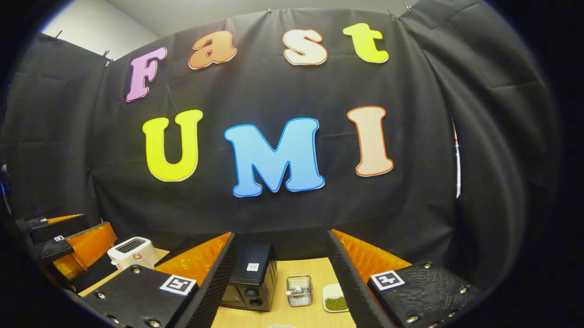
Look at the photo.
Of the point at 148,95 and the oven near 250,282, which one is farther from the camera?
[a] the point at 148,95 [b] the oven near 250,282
[a]
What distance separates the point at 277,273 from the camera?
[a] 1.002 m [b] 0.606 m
[b]
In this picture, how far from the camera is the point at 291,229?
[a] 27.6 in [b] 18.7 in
[a]
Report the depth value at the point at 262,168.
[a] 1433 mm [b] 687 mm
[b]
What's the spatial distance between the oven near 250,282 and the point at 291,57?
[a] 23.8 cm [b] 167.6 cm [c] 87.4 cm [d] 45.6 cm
[c]
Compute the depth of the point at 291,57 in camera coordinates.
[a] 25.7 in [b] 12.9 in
[a]
